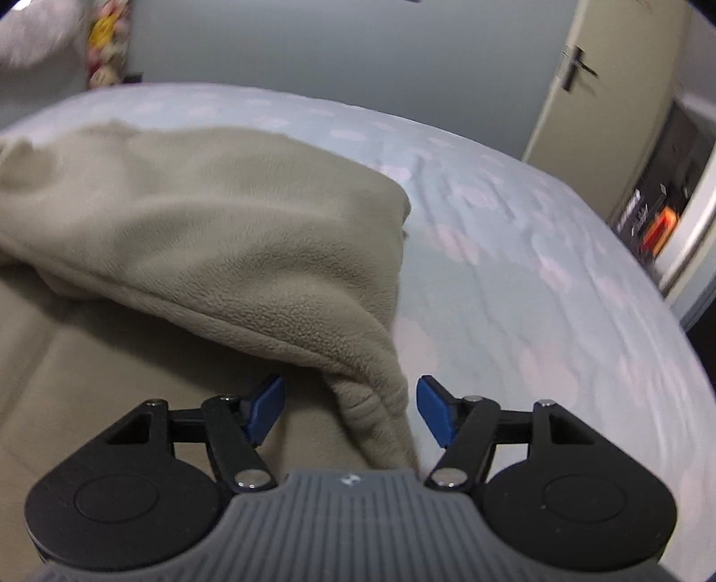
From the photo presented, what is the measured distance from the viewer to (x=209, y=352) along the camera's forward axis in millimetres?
195

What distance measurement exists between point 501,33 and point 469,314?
1523 millimetres

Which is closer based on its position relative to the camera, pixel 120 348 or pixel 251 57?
pixel 120 348

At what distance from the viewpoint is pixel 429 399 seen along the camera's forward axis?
114mm

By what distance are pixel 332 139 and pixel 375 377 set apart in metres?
0.543

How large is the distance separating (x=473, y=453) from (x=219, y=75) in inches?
70.68

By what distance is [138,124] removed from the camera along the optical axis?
0.548 meters

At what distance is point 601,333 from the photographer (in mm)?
300

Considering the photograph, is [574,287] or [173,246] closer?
[173,246]

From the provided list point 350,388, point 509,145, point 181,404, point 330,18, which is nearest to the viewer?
point 350,388

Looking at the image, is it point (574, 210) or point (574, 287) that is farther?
point (574, 210)

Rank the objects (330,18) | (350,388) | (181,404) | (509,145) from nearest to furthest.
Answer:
(350,388), (181,404), (330,18), (509,145)

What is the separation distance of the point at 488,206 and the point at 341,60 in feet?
4.011

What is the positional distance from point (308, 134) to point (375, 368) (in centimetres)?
56.5

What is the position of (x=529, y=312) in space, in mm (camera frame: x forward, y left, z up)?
(298, -171, -11)

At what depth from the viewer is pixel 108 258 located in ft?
0.452

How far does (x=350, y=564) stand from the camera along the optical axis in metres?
0.038

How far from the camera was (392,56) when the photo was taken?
1184 mm

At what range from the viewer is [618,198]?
4.541ft

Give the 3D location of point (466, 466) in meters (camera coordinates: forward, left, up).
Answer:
(0.061, -0.023, -0.034)

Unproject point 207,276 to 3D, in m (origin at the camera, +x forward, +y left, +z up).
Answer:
(0.140, 0.066, 0.011)

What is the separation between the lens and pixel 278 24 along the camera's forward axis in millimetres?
1101

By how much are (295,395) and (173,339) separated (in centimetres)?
9.0
